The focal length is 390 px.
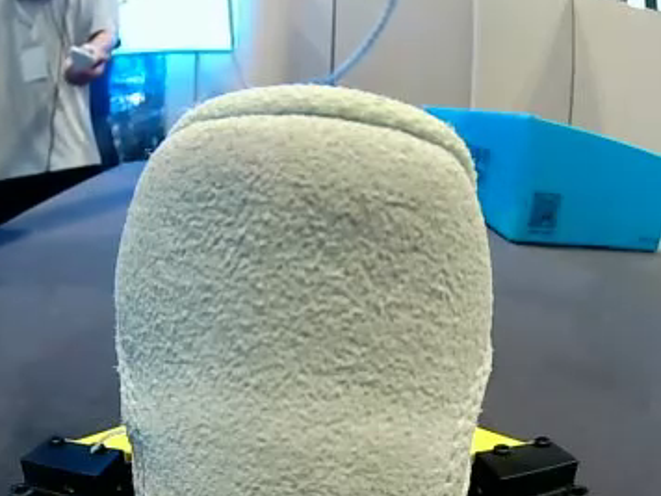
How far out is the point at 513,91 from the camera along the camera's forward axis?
1.74 metres

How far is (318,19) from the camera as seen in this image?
1.71 metres

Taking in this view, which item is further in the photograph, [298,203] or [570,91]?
[570,91]

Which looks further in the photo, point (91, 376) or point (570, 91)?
point (570, 91)

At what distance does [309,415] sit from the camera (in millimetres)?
52

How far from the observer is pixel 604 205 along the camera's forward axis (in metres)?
0.40

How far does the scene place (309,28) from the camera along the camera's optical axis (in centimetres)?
172.7

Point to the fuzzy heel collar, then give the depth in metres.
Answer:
[303, 324], 0.053 metres

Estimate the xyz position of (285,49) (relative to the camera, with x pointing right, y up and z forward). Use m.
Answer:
(-0.210, 1.000, 1.775)

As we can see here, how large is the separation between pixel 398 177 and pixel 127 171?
80.9 centimetres

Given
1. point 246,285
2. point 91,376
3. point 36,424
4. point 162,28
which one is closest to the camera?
point 246,285

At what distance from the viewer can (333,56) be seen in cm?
175.8

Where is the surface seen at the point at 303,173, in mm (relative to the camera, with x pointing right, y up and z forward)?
(-4, 10, 54)

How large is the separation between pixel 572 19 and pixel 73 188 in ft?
8.35

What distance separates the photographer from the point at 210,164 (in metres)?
0.06

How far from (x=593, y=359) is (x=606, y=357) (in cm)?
1.3

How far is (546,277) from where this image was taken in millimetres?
319

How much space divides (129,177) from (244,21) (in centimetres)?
150.5
